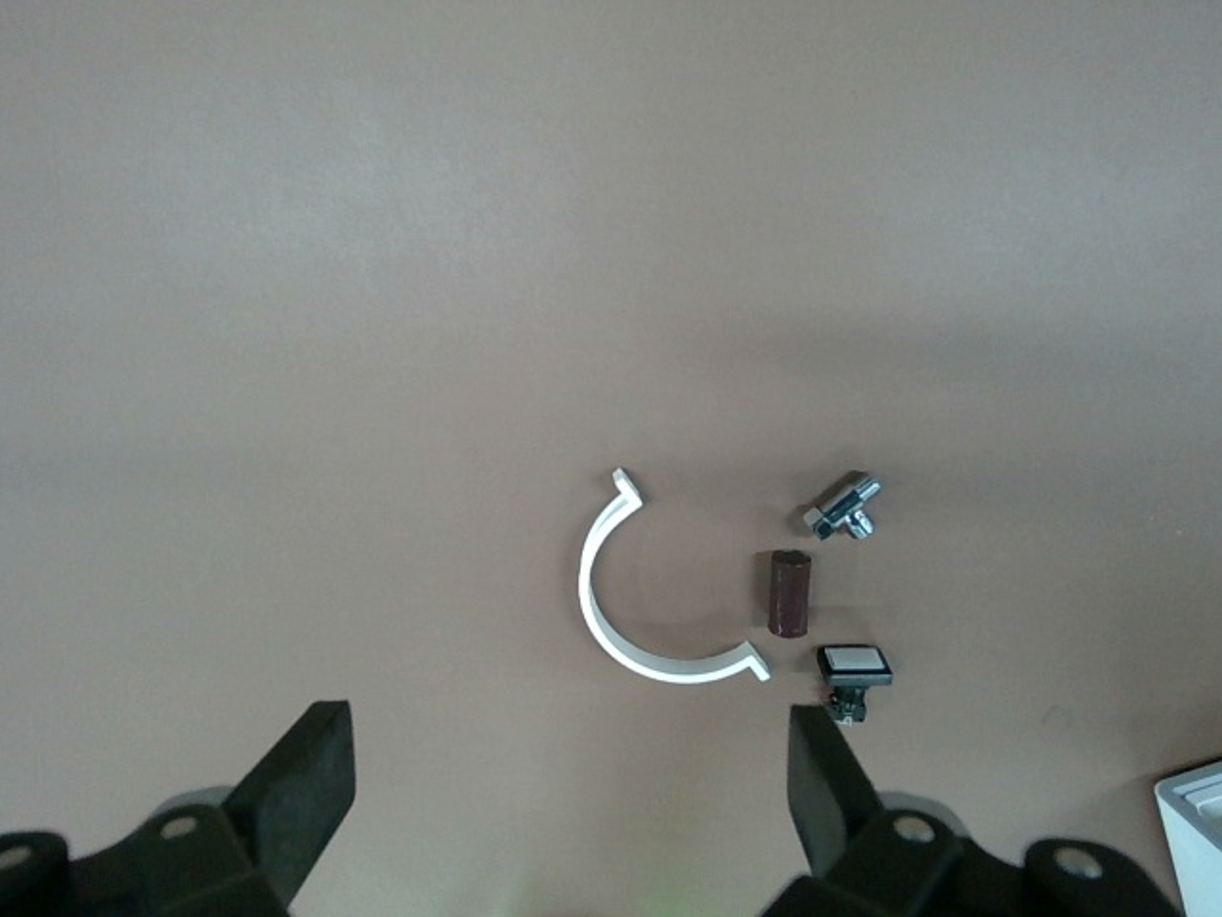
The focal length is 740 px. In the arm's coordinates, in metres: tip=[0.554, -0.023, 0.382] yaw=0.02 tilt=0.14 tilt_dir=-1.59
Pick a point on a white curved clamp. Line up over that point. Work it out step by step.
White curved clamp: pixel (736, 660)
Going straight down, the gripper lands at: (605, 431)
Offset right in the image ≈ 0.097 m
Offset up in the image ≈ -0.180 m
Image right, in the arm's axes = (cos(yaw), sin(yaw)) = (cos(0.02), sin(0.02)) = (1.000, 0.020)
Image up, in the arm's axes = (-sin(yaw), cos(yaw)) = (-0.020, 1.000)
Move = offset right · image right + offset up · image up = 0.097 · (1.000, 0.020) + (-0.180) · (-0.020, 1.000) = (0.101, -0.178) m
Target = tip + move = (0.554, -0.023) + (0.101, -0.178) = (0.655, -0.201) m
Length of the move = √(0.101² + (-0.178)²) = 0.205 m
Lined up before moving (within 0.02 m)? 0.205 ≥ 0.02, so no
